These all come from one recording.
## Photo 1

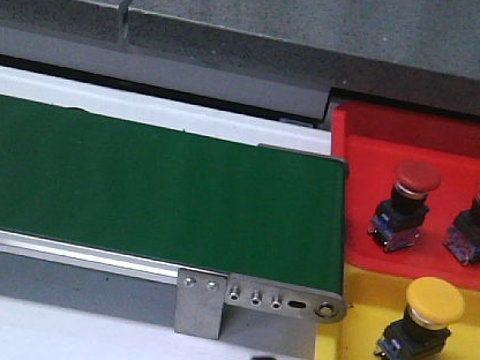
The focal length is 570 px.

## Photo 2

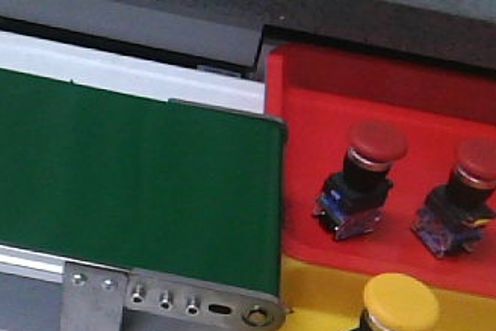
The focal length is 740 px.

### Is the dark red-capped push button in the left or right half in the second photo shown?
right

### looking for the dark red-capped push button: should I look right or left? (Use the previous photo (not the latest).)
right

